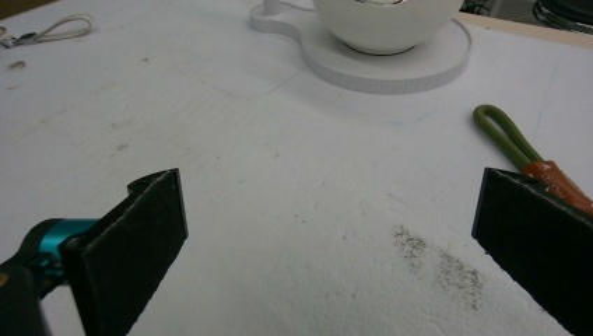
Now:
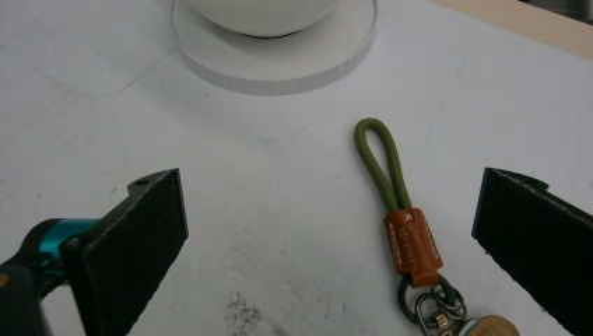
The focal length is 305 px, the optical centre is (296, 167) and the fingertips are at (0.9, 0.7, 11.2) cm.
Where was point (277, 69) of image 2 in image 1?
[398, 73]
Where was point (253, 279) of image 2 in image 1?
[411, 217]
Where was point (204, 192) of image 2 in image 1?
[353, 157]
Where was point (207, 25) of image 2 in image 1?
[335, 47]
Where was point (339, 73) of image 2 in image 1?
[448, 77]
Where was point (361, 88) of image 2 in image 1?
[468, 89]
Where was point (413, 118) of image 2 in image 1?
[521, 107]
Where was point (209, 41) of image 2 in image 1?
[337, 58]
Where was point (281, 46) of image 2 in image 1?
[397, 60]
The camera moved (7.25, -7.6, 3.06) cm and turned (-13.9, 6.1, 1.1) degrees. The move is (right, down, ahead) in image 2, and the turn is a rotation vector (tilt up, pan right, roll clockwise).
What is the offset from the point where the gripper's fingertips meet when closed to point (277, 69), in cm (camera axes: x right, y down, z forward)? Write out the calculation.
Same point in image 1: (398, 73)
Lens distortion: small
With the camera's turn undone = (398, 73) rotated by (13.9, -6.1, -1.1) degrees = (370, -14)
Shift in x = 370 - 277 = 93 px
Pixels from centre = 370 - 296 = 74 px
Depth = (focal length * move right - pixels from centre * move ahead) / shift = (305 * 7.25 - 74 * 3.06) / 93 = (2211.25 - 226.44) / 93 = 1984.81 / 93 = 21.3 cm
Right of the camera = (x - centre x) * depth / focal length = (277 - 296) * 21.3 / 305 = -1.3 cm
Down from the camera = (y - centre y) * depth / focal length = (69 - 167) * 21.3 / 305 = -6.8 cm
Offset = (right, down, depth) - fingertips = (-1.3, -6.8, 21.3) - (0.9, 0.7, 11.2) = (-2.2, -7.5, 10.1) cm
Would closing now pinch that exact spot? no
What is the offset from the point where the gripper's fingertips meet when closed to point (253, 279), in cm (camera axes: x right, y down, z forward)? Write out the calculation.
Same point in image 1: (411, 217)
Lens distortion: small
With the camera's turn undone = (411, 217) rotated by (13.9, -6.1, -1.1) degrees = (374, 140)
Shift in y = 140 - 279 = -139 px
Pixels from centre = 140 - 167 = -27 px
Depth = (focal length * move down - pixels from centre * move ahead) / shift = (305 * (-7.6) - (-27) * 3.06) / (-139) = (-2318 - (-82.62)) / (-139) = -2235.38 / (-139) = 16.1 cm
Right of the camera = (x - centre x) * depth / focal length = (253 - 296) * 16.1 / 305 = -2.3 cm
Down from the camera = (y - centre y) * depth / focal length = (279 - 167) * 16.1 / 305 = 5.9 cm
Offset = (right, down, depth) - fingertips = (-2.3, 5.9, 16.1) - (0.9, 0.7, 11.2) = (-3.2, 5.2, 4.9) cm
Would closing now pinch that exact spot? no
